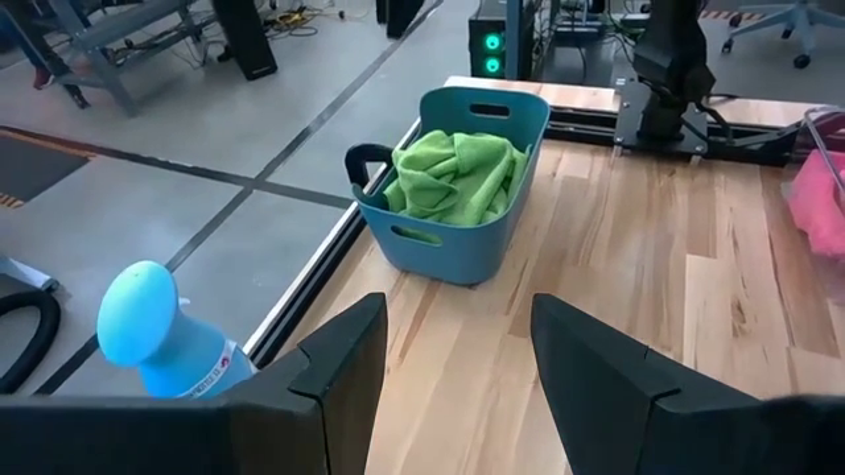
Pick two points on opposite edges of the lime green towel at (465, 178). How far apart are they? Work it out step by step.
Real size ≈ 15.3 cm
Opposite edges: (394, 164), (518, 189)
Size in the image = √((518 − 394)² + (189 − 164)²) = 126 px
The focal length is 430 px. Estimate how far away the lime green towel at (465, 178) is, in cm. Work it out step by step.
Distance = focal length × real size / size in the image = 430 × 15.3 / 126 = 52.2 cm
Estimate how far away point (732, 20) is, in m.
2.821
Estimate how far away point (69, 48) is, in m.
3.009
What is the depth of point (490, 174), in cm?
51.4
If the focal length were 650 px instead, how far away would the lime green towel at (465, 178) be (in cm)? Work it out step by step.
Distance = focal length × real size / size in the image = 650 × 15.3 / 126 = 78.9 cm
